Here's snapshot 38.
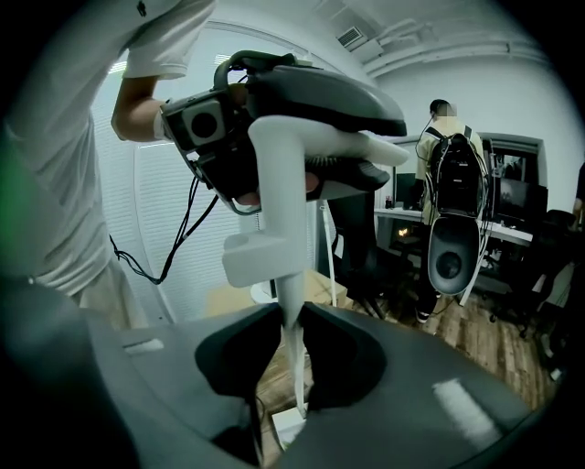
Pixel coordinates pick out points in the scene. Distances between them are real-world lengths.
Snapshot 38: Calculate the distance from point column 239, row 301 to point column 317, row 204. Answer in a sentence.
Point column 239, row 301 and point column 317, row 204 sit about 91.6 centimeters from each other.

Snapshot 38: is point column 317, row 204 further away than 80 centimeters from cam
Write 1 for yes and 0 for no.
1

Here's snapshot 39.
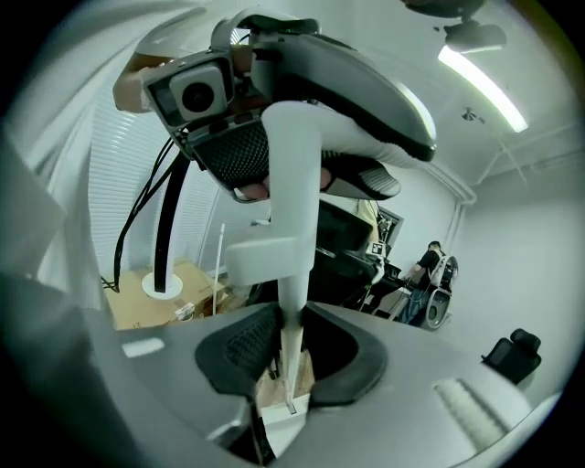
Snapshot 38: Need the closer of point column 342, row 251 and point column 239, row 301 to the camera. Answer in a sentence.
Depth-wise, of point column 342, row 251 and point column 239, row 301, the nearer is point column 239, row 301.

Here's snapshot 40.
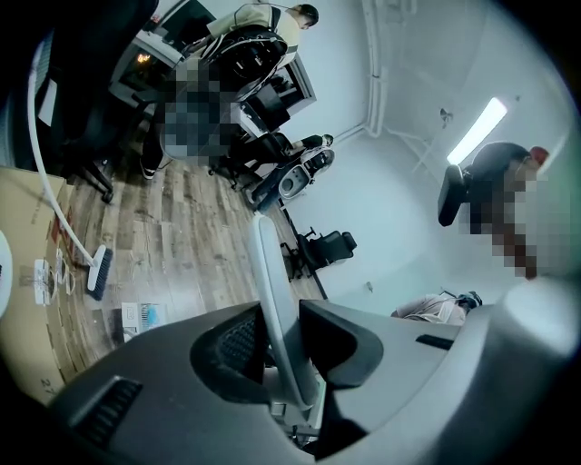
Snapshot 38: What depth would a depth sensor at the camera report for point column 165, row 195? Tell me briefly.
The camera depth at point column 165, row 195 is 62.0 centimeters.

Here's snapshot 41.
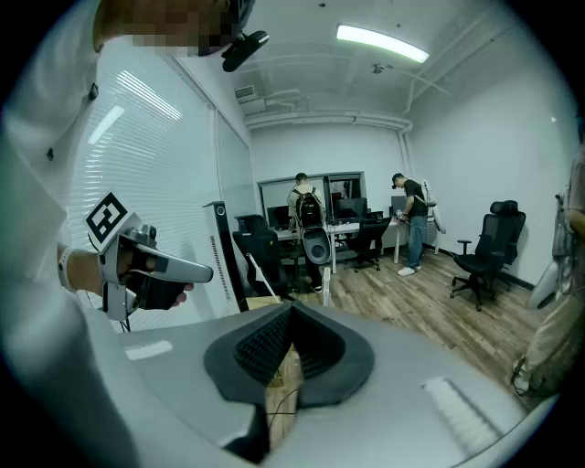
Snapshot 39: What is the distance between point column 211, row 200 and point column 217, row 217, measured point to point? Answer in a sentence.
The distance from point column 211, row 200 to point column 217, row 217 is 21.9 centimeters.

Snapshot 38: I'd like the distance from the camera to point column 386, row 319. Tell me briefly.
Point column 386, row 319 sits 86.5 centimeters from the camera.

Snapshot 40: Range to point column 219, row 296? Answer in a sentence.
Point column 219, row 296 appears at a camera distance of 93.8 centimeters.

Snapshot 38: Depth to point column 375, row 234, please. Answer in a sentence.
The camera is separated from point column 375, row 234 by 72.3 centimeters.

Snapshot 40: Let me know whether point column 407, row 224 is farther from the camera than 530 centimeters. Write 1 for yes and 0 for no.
0

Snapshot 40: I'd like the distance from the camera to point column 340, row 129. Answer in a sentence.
The camera is separated from point column 340, row 129 by 252.7 centimeters.

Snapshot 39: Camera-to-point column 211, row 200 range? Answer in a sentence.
The range from the camera to point column 211, row 200 is 111.0 centimeters.

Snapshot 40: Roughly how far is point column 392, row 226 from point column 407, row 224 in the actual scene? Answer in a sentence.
distance from point column 392, row 226 to point column 407, row 224 is roughly 32.0 centimeters

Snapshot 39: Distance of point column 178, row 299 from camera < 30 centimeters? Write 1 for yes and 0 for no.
0

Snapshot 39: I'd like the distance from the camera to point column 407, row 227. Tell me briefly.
The camera depth at point column 407, row 227 is 210.2 centimeters.

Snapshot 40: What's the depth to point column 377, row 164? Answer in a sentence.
The estimated depth of point column 377, row 164 from the camera is 261.4 centimeters.

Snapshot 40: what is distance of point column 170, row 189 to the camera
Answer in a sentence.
From where the picture was taken, point column 170, row 189 is about 94.3 centimeters away.

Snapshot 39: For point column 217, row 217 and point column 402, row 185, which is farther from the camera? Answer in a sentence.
Looking at point column 217, row 217 and point column 402, row 185, the one further back is point column 402, row 185.

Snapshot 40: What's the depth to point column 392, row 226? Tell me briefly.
Point column 392, row 226 is at a depth of 240.4 centimeters.

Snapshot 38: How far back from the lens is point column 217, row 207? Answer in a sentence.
Seen from the camera, point column 217, row 207 lies at a depth of 77.4 centimeters.

